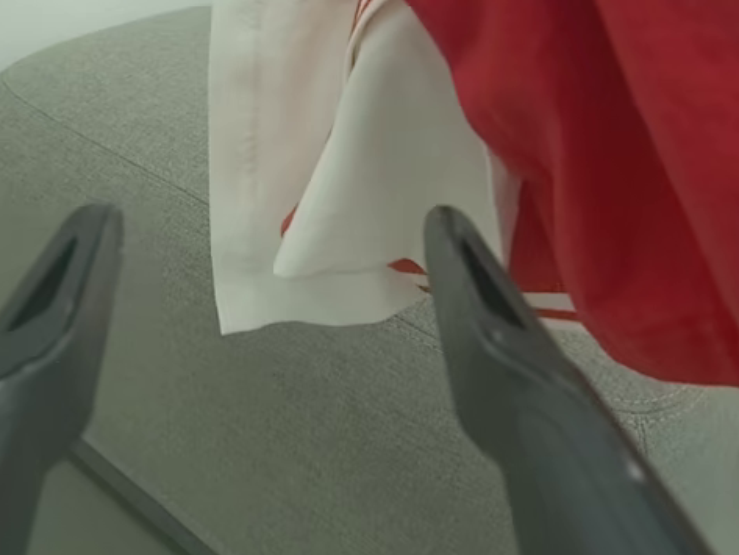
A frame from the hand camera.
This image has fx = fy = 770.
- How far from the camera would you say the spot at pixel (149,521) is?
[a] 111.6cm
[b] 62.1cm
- [b] 62.1cm
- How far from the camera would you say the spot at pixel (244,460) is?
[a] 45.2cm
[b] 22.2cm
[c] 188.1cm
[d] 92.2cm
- [a] 45.2cm
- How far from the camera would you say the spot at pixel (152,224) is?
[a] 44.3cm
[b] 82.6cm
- [a] 44.3cm
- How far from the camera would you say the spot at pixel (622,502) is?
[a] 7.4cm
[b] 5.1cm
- [a] 7.4cm
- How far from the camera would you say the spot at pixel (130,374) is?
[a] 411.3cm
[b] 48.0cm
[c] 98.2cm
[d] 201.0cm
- [b] 48.0cm
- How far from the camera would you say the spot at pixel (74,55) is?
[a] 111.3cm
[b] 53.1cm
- [b] 53.1cm
